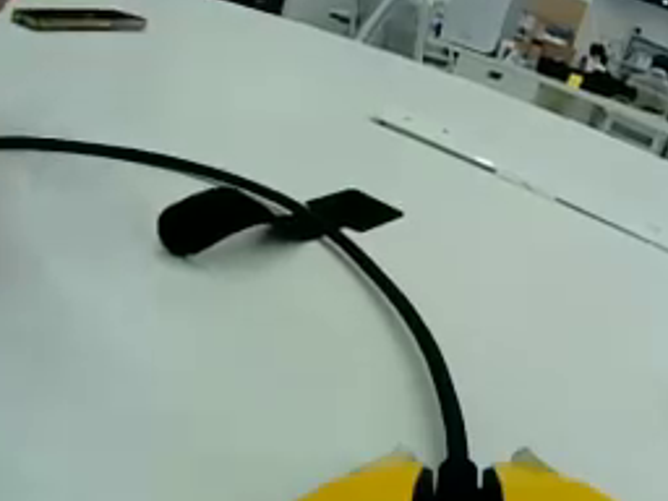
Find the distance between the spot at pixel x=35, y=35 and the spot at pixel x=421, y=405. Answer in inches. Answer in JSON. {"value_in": 20.0}
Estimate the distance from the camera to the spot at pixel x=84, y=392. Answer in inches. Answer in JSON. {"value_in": 4.9}
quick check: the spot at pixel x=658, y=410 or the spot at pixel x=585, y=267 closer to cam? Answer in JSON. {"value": "spot at pixel x=658, y=410"}
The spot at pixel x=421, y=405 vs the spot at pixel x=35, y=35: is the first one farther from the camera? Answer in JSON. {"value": false}
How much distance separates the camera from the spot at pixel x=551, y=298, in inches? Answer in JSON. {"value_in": 9.2}
